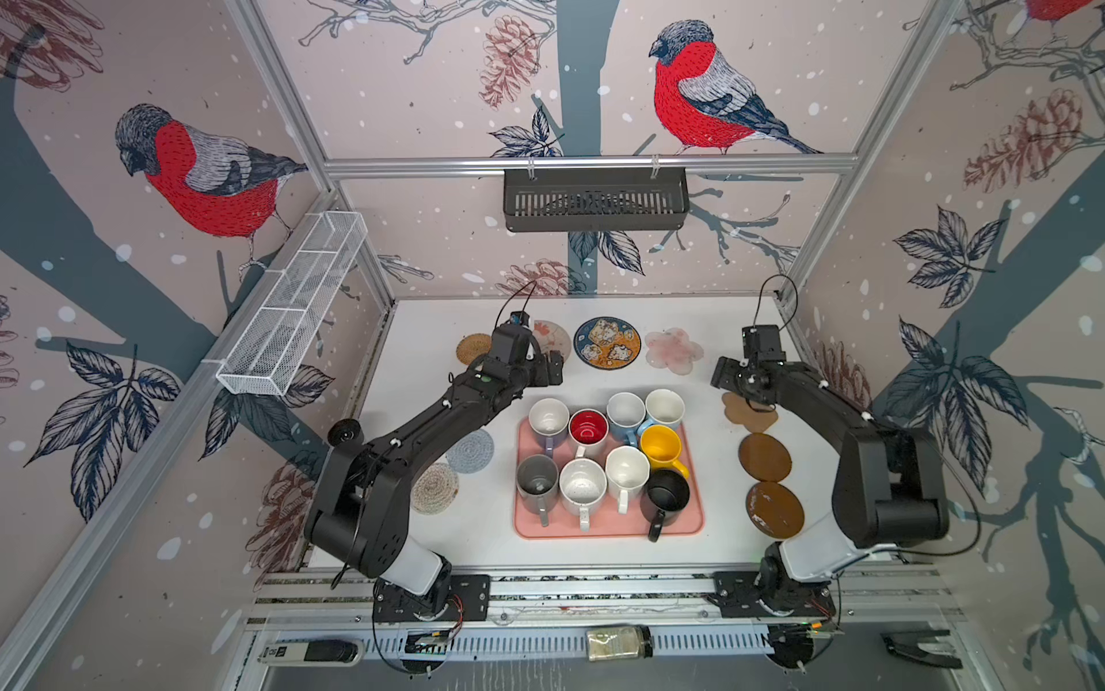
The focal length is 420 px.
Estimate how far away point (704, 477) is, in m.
0.895
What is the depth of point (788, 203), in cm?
104.8
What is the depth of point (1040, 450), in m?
0.584
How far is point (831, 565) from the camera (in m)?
0.569
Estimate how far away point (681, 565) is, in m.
0.810
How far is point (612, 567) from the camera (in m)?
0.798
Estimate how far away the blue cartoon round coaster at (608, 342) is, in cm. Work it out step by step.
True size: about 18.3 cm
Edge pixels: (574, 342), (642, 342)
Size in pixels = 642 - 574 = 68 px
Depth = focal length * true size / size in pixels = 420 * 18.3 / 68 = 113.0 cm
